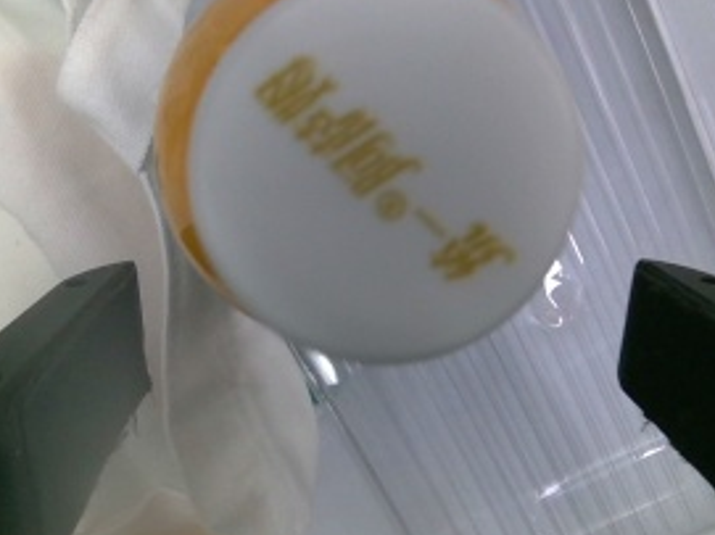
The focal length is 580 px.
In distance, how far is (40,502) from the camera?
0.065 meters

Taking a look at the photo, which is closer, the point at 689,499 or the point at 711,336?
the point at 711,336

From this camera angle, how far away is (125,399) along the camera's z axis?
0.292ft

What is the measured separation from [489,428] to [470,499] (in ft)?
0.110

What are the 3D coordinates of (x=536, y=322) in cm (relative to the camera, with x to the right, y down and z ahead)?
(7.0, 2.2, 22.9)

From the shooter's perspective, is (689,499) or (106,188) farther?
(689,499)

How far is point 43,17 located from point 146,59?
0.043 m

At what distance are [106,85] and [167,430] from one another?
3.24 inches

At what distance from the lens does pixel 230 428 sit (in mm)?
154

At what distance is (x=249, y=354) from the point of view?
159 millimetres

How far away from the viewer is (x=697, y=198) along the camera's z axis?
22.2 centimetres

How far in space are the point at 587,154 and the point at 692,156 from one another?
41 millimetres

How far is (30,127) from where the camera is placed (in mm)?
135

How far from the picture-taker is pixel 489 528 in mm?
250

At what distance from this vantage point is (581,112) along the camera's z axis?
211 millimetres

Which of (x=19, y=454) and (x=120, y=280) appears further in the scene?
(x=120, y=280)

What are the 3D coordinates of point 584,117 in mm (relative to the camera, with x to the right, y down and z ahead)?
(83, -55, 212)
